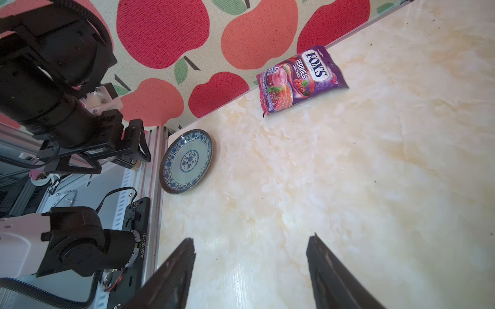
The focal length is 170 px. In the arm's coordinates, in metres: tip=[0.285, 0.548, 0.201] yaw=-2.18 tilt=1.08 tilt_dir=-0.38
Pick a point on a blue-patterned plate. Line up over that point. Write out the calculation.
Blue-patterned plate: at (187, 160)
Spot straight below the gripper: (301, 256)
Error right in the picture: about -0.234 m
Error up in the picture: about 0.190 m
Picture right, in the arm's axes = (cos(yaw), sin(yaw)) = (cos(-2.18), sin(-2.18)) = (-0.572, -0.820)
Picture up, in the arm's axes = (-sin(yaw), cos(yaw)) = (0.820, -0.572)
Move = error right * picture right + error up * picture up = -0.234 * (-0.572, -0.820) + 0.190 * (0.820, -0.572) = (0.290, 0.083) m
Goal = tip + move = (0.285, 0.548) + (0.290, 0.083) = (0.575, 0.631) m
Distance to move = sqrt(0.290^2 + 0.083^2) = 0.302 m
Already lined up (within 0.02 m)? 0.302 >= 0.02, so no
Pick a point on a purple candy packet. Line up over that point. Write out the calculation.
Purple candy packet: at (299, 77)
Spot straight below the gripper: (301, 256)
Error right in the picture: about 0.051 m
Error up in the picture: about 0.285 m
Picture right, in the arm's axes = (cos(yaw), sin(yaw)) = (cos(-2.18), sin(-2.18)) = (-0.572, -0.820)
Picture up, in the arm's axes = (-sin(yaw), cos(yaw)) = (0.820, -0.572)
Move = error right * picture right + error up * picture up = 0.051 * (-0.572, -0.820) + 0.285 * (0.820, -0.572) = (0.205, -0.205) m
Goal = tip + move = (0.285, 0.548) + (0.205, -0.205) = (0.490, 0.343) m
Distance to move = sqrt(0.205^2 + (-0.205)^2) = 0.290 m
Already lined up (within 0.02 m)? 0.290 >= 0.02, so no
